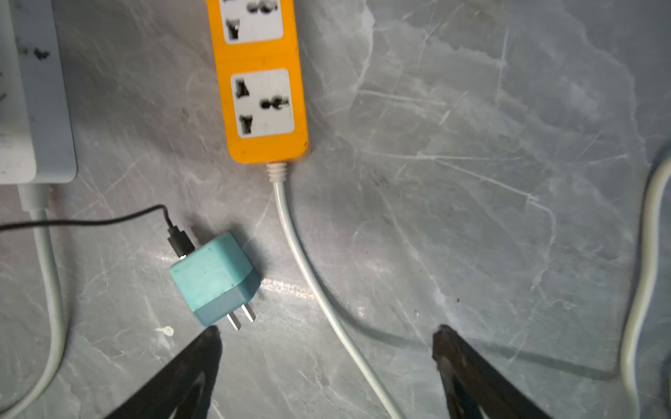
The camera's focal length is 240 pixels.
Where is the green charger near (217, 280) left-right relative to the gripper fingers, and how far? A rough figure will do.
0.07 m to the left
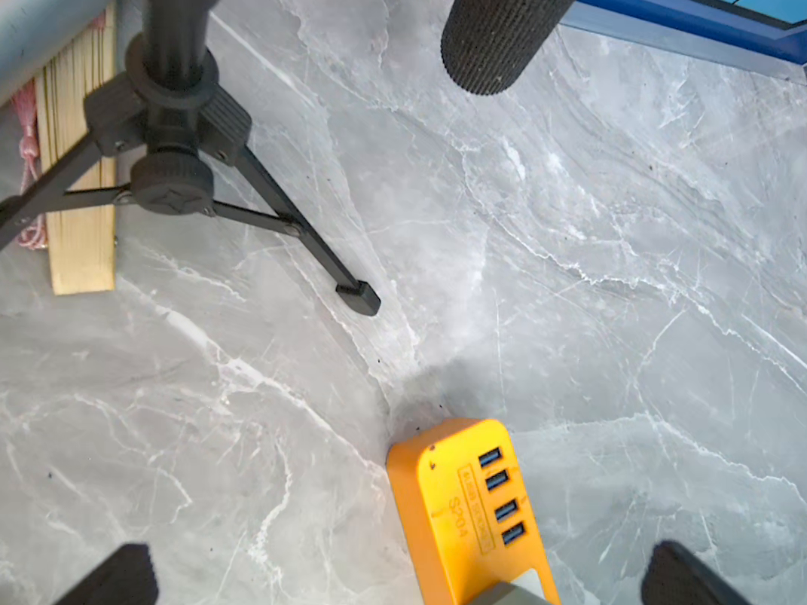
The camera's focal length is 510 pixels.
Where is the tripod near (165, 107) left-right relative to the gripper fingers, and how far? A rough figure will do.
0.06 m to the left
